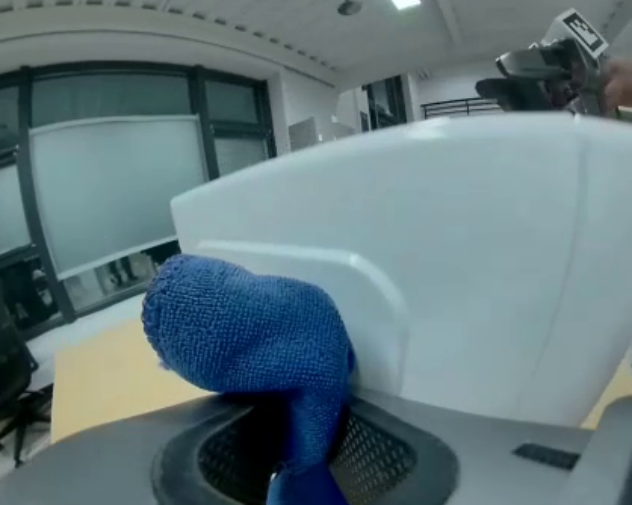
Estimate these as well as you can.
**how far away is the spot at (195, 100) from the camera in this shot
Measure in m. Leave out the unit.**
2.1

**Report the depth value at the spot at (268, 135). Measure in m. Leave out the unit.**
2.8

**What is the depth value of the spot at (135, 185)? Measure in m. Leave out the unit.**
1.8

